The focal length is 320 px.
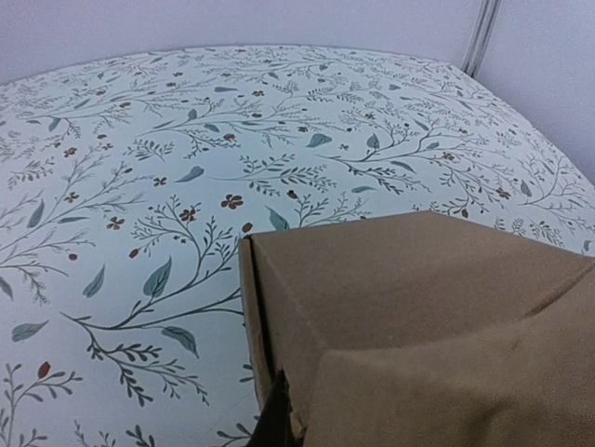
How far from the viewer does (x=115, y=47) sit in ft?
1.545

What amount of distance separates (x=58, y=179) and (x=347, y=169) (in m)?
0.276

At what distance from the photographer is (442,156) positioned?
1.063ft

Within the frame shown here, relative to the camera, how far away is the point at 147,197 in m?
0.236

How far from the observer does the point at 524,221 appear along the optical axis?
10.46 inches

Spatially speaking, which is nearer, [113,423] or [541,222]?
[113,423]

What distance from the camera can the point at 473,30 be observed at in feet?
1.916

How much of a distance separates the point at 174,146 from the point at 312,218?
156mm

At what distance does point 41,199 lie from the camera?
0.223 metres

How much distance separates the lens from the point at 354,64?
19.84 inches

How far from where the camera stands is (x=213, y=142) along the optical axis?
297 millimetres

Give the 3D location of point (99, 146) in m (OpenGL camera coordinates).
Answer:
(-0.201, 0.075, -0.280)

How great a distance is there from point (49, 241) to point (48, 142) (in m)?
0.164

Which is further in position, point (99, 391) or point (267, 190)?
point (267, 190)

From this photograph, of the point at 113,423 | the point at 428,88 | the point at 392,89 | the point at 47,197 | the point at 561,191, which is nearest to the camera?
the point at 113,423

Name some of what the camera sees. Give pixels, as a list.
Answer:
- box (418, 307)

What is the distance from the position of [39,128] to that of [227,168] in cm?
27.5

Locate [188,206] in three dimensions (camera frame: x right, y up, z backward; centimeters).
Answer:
(-8.2, 1.0, -23.4)
